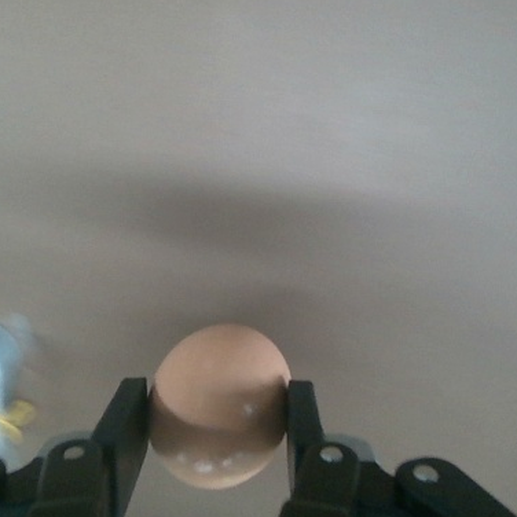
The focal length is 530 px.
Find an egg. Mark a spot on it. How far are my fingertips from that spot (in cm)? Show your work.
Where the fingertips would meet: at (219, 411), depth ≈ 16.4 cm
Egg: at (219, 384), depth ≈ 14.9 cm
Forward = object depth - fingertip depth = 14.9 - 16.4 = -1.5 cm
Right of the fingertips ≈ 0.1 cm
Down from the fingertips ≈ -1.3 cm
Distance = √(forward² + right² + down²) = √((-1.5)² + 0.1² + (-1.3)²) = 2.0 cm
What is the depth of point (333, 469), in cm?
11.1
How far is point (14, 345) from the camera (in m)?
0.34
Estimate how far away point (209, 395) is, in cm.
14.7
